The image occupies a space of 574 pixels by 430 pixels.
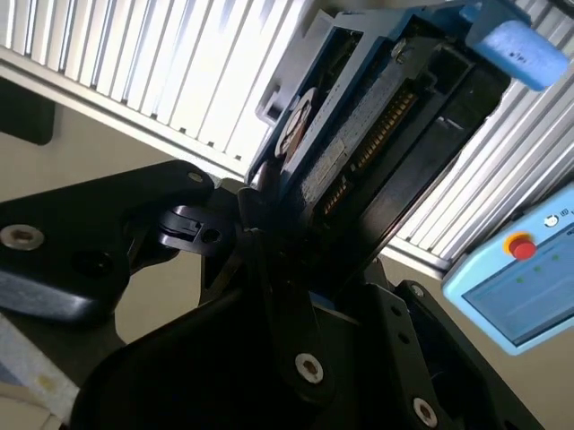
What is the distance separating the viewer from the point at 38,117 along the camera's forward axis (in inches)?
47.30

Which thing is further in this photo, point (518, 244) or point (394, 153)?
point (518, 244)

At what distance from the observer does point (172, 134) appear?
1.545ft

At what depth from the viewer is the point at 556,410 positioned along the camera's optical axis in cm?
201.9

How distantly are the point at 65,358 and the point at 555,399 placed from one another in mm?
2641

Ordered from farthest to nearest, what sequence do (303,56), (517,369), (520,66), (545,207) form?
(517,369) → (545,207) → (303,56) → (520,66)

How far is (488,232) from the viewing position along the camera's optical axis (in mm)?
521

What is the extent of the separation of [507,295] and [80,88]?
2.179 feet

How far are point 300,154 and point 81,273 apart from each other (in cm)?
9.0

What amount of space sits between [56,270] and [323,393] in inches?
2.01

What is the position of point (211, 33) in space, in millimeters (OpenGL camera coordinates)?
(-90, 216, -412)

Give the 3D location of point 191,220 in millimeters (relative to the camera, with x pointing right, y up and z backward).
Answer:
(-27, -1, -101)

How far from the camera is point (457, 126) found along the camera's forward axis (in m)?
0.09

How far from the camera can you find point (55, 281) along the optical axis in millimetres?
59

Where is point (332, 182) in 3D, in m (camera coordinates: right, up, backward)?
(0.013, 0.011, -0.105)

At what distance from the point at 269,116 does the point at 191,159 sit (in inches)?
4.91

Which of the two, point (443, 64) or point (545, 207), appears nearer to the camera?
point (443, 64)

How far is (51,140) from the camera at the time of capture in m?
1.30

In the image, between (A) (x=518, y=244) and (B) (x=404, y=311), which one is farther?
(A) (x=518, y=244)

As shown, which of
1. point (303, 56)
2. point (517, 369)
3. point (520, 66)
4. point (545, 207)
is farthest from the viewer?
point (517, 369)

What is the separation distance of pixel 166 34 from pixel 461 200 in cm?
44.2

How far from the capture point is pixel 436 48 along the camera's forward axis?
0.09 metres

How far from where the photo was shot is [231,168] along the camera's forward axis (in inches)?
19.32
